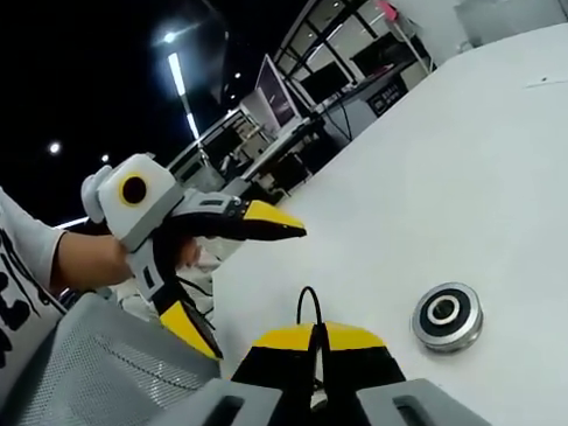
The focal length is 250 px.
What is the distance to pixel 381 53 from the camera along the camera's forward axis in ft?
6.551

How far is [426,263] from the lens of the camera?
0.169 meters

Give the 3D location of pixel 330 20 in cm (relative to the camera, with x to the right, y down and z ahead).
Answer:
(63.8, -298.5, 293.6)

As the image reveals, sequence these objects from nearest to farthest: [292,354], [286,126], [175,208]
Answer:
[292,354], [175,208], [286,126]

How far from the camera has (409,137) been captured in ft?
1.255

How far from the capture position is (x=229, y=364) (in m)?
0.236

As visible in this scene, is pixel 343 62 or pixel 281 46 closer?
pixel 343 62

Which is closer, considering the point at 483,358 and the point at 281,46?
the point at 483,358

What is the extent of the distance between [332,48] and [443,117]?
3.955m

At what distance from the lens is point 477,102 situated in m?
0.292

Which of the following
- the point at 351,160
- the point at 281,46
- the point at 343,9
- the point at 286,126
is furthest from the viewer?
the point at 281,46

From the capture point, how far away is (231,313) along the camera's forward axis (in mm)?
335

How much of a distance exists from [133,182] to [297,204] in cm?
37.2

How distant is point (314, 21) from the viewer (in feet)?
10.342

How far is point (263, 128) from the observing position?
13.481 feet

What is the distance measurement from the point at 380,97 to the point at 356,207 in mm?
1925

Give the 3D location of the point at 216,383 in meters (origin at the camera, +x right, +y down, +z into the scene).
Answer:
(-0.021, 0.049, 0.057)

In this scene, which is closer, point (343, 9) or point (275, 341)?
point (275, 341)

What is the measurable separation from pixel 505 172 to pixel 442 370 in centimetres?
18.6

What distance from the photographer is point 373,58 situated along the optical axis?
2.536 meters

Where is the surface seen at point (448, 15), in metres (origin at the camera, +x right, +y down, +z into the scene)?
(1.368, -1.726, 1.258)

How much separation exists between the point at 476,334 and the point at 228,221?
19.2 centimetres

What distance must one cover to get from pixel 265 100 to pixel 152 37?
8.104ft
